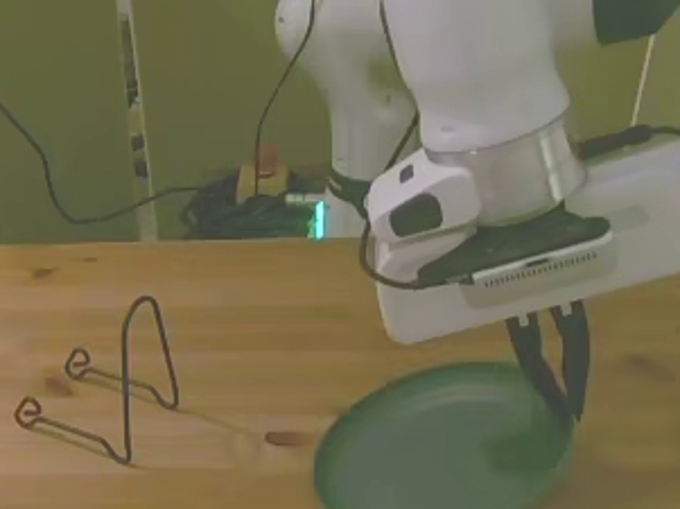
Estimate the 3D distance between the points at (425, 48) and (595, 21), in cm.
12.5
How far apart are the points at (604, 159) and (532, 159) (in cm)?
6.5
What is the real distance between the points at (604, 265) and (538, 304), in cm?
4.5
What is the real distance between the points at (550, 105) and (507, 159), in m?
0.037
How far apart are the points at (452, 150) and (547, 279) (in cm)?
11.2
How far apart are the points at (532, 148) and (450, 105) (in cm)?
5.1
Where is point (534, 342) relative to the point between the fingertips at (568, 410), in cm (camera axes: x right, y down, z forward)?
-3.5, -4.9, -3.5
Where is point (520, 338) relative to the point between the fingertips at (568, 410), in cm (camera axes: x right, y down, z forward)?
-4.4, -5.2, -3.5
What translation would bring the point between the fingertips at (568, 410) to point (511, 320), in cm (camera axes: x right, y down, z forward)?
-5.2, -6.3, -4.1
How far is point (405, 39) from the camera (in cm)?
47.6
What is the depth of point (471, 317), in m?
0.562
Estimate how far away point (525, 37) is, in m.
0.459
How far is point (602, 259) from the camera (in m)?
0.533
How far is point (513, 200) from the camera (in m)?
0.495
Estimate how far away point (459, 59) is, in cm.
46.3
